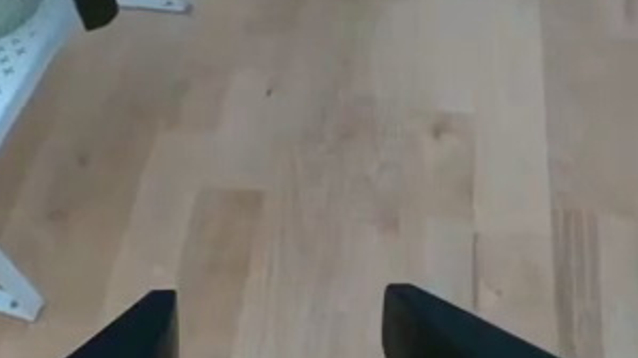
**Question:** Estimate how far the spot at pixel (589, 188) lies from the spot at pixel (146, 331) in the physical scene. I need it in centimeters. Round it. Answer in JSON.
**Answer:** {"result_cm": 44}

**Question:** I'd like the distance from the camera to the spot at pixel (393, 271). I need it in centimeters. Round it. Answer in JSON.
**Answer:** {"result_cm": 45}

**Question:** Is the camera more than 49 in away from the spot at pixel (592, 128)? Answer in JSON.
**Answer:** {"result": false}

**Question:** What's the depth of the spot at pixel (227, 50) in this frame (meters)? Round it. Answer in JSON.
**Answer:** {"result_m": 0.57}

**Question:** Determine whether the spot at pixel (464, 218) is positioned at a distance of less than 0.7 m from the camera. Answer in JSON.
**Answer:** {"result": true}

